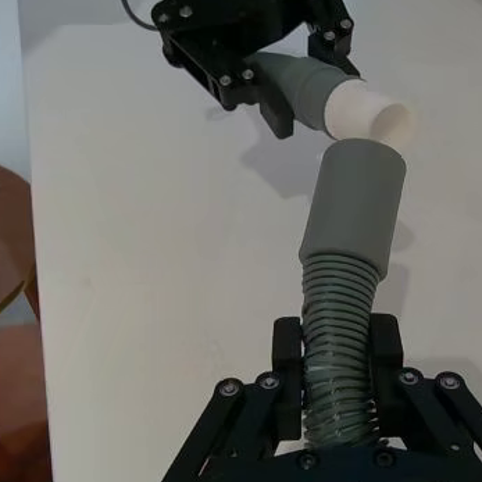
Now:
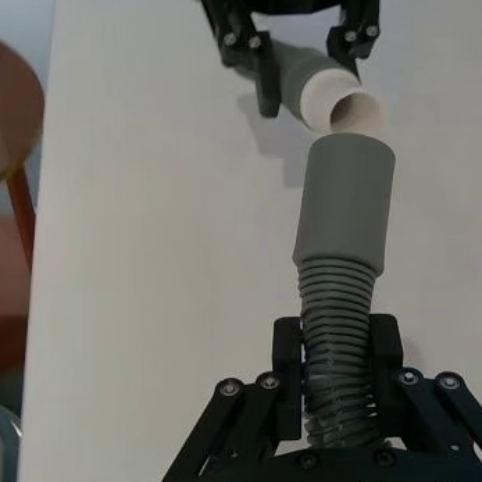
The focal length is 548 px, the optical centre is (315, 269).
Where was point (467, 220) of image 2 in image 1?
[465, 236]
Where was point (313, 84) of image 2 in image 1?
moved
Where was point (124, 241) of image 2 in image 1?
[137, 335]
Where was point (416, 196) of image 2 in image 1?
[410, 225]
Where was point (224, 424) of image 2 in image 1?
on the gripper
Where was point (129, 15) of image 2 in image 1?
[103, 117]
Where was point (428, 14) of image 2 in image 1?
[384, 47]
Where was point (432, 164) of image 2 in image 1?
[419, 190]
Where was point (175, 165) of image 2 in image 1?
[172, 250]
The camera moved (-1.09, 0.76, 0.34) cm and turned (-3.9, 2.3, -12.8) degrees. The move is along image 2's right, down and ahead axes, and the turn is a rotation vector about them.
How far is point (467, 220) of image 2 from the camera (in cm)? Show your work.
Same point in image 1: (465, 236)
Lens distortion: small
Corrected for the turn = (465, 236) rotated by (3.9, -2.3, 12.8) degrees = (450, 231)
Parallax in x = 450 − 467 = -17 px
Pixels from centre = 450 − 315 = 135 px
Depth = (focal length × move right − pixels from centre × move ahead) ÷ parallax = (548 × (-1.09) − 135 × 0.34) ÷ (-17) = (-597.32 − 45.9) ÷ (-17) = -643.22 ÷ (-17) = 37.8 cm
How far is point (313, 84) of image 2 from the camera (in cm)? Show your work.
Same point in image 1: it moved, so can't triangulate
Depth by eye ≈ 20.5 cm
